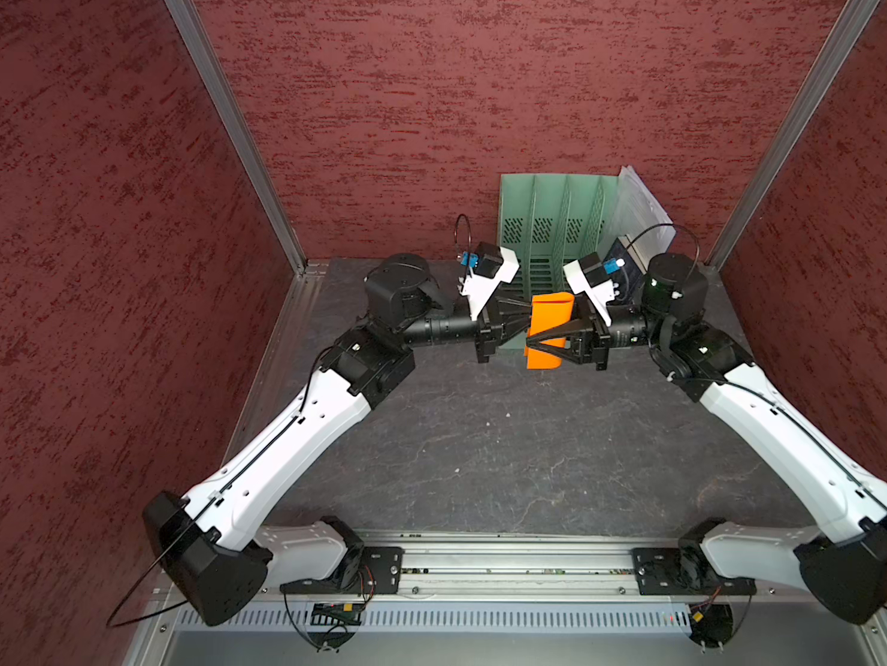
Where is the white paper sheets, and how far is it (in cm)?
(640, 218), 98.5 cm
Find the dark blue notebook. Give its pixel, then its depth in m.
(617, 252), 1.041 m
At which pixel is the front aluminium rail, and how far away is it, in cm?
(441, 569), 77.0 cm
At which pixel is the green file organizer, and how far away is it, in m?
(554, 220), 1.148 m
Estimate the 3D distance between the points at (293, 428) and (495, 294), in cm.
27.4
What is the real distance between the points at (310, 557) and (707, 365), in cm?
55.8
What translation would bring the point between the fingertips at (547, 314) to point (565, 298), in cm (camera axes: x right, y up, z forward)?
2.1, 2.1, -2.0
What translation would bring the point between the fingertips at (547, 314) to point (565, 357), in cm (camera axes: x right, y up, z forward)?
2.5, -5.8, 0.3
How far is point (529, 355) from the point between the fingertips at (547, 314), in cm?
6.6
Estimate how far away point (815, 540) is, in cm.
49.3
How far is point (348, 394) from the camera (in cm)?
46.3
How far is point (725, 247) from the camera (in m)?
1.20
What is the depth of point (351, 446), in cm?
90.1
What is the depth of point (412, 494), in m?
0.84
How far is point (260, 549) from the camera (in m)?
0.47
